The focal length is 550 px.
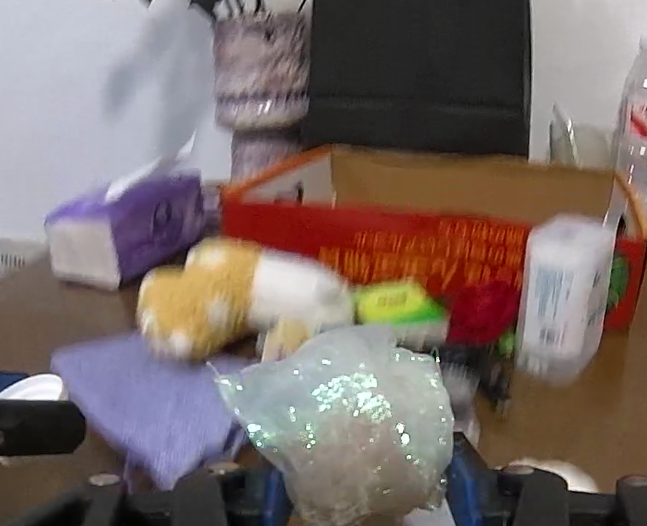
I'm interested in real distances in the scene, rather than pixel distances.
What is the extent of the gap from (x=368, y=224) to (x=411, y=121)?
0.810ft

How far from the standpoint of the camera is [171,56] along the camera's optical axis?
2.755 feet

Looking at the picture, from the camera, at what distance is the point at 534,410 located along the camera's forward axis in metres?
0.273

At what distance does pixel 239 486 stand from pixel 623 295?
0.327 meters

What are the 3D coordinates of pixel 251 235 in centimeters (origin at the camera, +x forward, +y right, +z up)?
(43.9, -5.8, 2.2)

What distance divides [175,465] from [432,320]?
180 mm

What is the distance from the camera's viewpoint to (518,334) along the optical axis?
0.305 meters

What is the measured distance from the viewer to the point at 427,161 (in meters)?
0.585

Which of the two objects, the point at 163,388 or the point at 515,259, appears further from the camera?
the point at 515,259

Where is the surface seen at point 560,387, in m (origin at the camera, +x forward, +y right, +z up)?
(0.290, 0.136, -0.070)

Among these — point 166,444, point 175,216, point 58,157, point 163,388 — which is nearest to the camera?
point 166,444

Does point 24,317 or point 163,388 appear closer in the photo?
point 163,388

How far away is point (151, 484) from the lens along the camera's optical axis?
0.773 ft

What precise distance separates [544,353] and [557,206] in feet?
0.982

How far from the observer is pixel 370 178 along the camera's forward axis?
0.619m

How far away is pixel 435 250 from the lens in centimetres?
38.0

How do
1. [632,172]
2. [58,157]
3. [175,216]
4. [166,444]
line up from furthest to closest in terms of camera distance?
[58,157]
[632,172]
[175,216]
[166,444]

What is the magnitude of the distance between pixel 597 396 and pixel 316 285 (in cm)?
18.1

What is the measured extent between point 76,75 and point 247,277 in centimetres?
82.5

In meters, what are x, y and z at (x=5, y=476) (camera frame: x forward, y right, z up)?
(0.242, -0.172, -0.107)

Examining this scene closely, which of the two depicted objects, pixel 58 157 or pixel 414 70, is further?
pixel 58 157

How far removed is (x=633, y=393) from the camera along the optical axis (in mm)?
278

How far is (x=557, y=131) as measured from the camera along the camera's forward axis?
595mm
